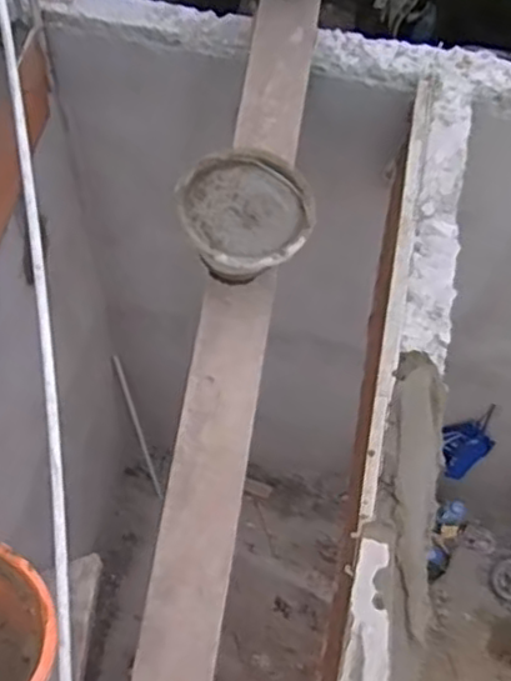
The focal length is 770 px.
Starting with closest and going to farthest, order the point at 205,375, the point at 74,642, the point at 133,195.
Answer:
the point at 74,642 < the point at 205,375 < the point at 133,195

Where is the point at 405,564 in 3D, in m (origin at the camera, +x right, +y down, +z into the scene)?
(0.274, 0.412, 1.416)

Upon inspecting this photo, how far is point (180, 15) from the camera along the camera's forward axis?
6.056 feet

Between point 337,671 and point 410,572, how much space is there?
0.728 ft

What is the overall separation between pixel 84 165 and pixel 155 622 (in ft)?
4.673

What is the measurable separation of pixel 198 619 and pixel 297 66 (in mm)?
1155

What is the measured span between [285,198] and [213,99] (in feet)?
3.191

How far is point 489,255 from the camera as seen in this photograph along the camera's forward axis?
2598mm

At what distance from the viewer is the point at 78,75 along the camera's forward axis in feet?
6.739

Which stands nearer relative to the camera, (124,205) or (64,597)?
(64,597)

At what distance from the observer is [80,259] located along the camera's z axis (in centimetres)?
242.0

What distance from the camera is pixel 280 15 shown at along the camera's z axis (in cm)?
173.6

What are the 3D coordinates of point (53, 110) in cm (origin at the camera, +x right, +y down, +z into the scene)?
(-52.5, -59.1, 200.5)

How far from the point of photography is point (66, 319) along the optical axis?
254.6 cm

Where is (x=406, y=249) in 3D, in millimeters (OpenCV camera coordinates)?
(314, -188, 1668)

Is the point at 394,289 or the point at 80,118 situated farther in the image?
the point at 80,118

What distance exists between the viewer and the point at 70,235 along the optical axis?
2.338 metres

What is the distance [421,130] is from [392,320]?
18.31 inches

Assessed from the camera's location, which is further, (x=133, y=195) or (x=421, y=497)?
(x=133, y=195)

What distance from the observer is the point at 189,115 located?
2.254 meters

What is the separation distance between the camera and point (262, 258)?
4.563ft

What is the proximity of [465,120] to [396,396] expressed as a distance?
0.697 meters

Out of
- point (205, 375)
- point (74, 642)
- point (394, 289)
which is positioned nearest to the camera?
point (74, 642)
